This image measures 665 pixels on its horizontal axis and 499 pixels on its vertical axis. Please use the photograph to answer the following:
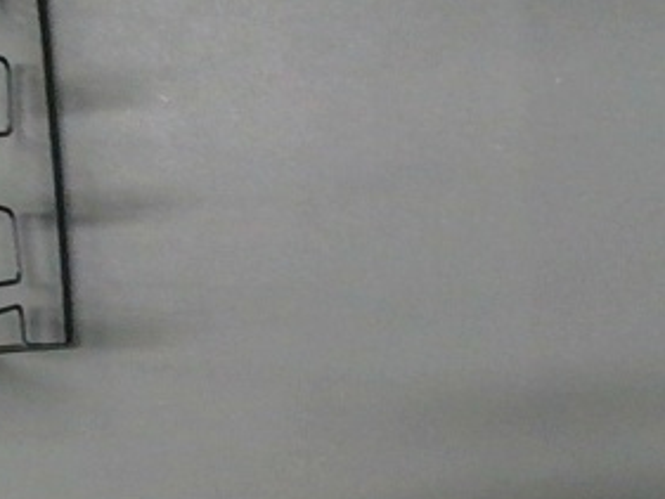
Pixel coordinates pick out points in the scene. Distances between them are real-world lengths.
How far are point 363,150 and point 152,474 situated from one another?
0.784 feet

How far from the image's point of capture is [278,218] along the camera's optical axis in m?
0.555

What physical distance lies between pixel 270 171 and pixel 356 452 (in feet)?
0.587

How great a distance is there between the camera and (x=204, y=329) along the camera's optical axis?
0.562 meters

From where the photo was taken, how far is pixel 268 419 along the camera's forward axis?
0.563m

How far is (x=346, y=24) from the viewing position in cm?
54.6

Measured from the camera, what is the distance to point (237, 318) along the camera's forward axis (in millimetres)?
560

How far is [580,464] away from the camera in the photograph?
1.811ft

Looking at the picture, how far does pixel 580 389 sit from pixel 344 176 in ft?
0.633

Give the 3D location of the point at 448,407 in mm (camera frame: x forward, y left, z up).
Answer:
(555, -71, -98)

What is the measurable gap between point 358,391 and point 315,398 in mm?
27

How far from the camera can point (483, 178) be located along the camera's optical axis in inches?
21.51

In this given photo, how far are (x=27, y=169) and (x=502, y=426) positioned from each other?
327mm

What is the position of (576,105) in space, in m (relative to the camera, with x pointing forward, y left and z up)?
(0.541, -0.142, 0.084)

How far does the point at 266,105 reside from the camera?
0.552 m

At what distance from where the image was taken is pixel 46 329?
0.568 meters

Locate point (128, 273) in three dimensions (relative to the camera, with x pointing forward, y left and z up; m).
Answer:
(0.563, 0.123, -0.015)

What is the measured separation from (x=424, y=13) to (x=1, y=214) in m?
0.279
